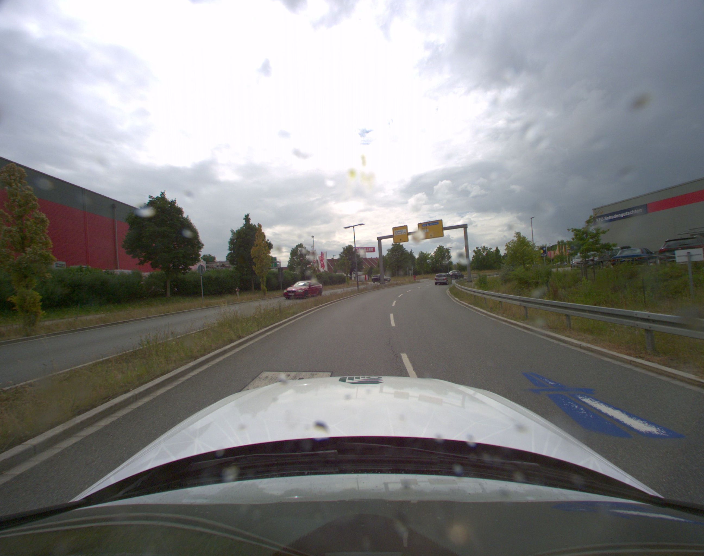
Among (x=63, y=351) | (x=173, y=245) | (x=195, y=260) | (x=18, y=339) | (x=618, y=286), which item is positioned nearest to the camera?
(x=63, y=351)

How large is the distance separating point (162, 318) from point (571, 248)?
2711 cm

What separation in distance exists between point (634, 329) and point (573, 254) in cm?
1602

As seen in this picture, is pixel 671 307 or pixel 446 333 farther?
pixel 671 307

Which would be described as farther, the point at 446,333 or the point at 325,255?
the point at 325,255

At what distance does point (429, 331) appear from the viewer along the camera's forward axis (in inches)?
289

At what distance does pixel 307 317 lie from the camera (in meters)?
10.3

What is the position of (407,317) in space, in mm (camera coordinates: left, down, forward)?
(-1921, 1538, 9965)

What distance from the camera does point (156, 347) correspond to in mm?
5768

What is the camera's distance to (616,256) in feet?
59.7

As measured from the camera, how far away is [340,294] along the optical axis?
20.0 m

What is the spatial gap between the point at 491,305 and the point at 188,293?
88.2 ft

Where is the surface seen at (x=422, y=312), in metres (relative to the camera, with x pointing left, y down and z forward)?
(-2.86, 1.53, 11.48)

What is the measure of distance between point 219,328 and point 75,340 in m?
4.02

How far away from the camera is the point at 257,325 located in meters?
8.54

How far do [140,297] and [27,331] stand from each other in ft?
54.7

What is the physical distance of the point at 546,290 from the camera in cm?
1997

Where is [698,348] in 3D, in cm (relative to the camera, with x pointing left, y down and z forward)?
(-636, 133, 490)

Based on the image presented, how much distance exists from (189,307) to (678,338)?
721 inches

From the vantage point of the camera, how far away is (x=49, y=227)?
2303 centimetres

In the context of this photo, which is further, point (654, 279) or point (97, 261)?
point (97, 261)

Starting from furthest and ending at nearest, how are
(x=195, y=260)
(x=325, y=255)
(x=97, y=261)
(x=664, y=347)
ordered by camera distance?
(x=325, y=255) → (x=97, y=261) → (x=195, y=260) → (x=664, y=347)

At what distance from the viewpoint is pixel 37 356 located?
6119 mm
